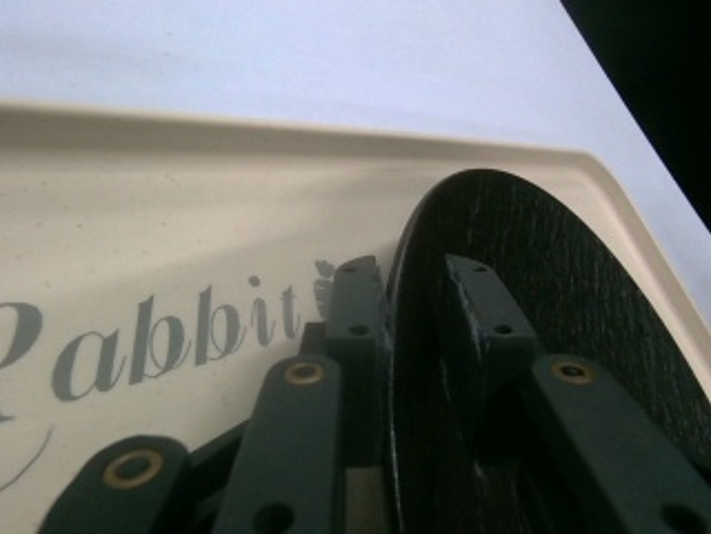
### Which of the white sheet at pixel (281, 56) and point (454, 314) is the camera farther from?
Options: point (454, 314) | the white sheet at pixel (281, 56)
the white sheet at pixel (281, 56)

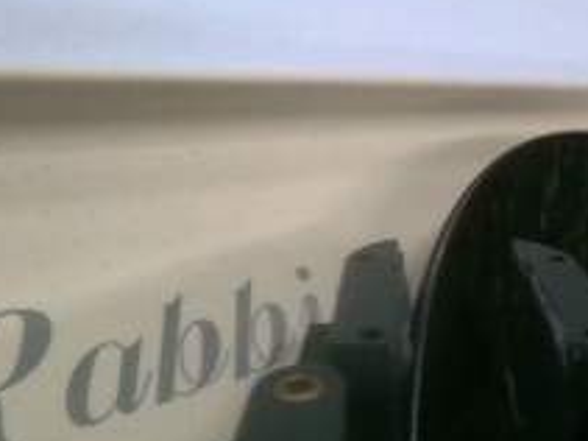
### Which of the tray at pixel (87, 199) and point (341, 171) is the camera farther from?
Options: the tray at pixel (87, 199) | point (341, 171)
point (341, 171)

